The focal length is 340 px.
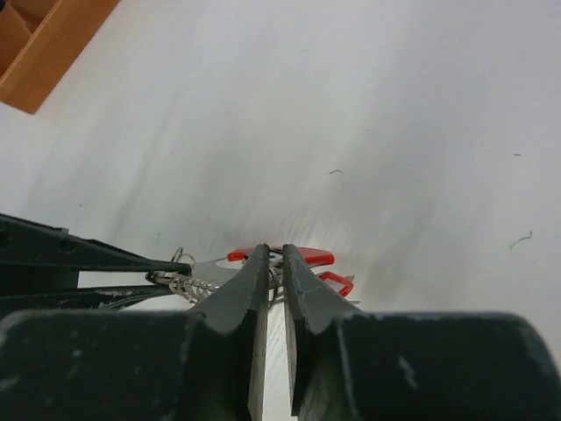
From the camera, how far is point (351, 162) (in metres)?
0.272

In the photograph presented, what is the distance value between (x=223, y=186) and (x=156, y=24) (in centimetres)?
22.2

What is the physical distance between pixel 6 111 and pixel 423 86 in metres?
0.519

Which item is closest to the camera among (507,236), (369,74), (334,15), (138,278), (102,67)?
(507,236)

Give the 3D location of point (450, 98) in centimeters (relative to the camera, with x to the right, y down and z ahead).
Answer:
(12.6, -8.4, 25.3)

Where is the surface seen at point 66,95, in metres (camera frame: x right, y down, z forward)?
(-0.265, -0.144, 0.419)

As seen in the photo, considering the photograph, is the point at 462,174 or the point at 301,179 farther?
the point at 301,179

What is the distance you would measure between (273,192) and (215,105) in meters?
0.111

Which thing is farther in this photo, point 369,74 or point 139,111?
point 139,111

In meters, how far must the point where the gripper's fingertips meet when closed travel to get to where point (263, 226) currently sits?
0.140

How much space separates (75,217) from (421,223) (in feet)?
1.150

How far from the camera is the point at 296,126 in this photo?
0.967 ft

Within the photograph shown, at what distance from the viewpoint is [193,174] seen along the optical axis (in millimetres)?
326

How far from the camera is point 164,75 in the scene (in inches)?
14.35

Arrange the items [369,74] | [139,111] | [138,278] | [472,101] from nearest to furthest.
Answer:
[472,101], [369,74], [138,278], [139,111]

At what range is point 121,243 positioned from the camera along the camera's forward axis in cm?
34.3

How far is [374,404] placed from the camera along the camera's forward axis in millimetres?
34

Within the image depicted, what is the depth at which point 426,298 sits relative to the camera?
0.769ft

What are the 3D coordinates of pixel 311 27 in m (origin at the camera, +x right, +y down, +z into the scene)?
(0.028, -0.167, 0.308)

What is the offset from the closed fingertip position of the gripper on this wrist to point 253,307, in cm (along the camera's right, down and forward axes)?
(-0.5, 0.8, -6.1)

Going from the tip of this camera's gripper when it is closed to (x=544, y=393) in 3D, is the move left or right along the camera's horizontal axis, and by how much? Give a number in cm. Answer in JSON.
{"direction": "right", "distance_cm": 2.5}

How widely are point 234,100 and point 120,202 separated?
0.158m

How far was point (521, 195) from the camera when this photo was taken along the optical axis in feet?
0.738

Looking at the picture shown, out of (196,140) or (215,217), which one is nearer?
(215,217)

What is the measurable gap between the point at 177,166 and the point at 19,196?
0.772 ft

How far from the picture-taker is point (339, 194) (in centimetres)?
27.0

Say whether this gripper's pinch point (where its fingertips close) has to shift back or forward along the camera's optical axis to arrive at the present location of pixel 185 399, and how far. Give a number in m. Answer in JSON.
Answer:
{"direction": "back", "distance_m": 0.108}
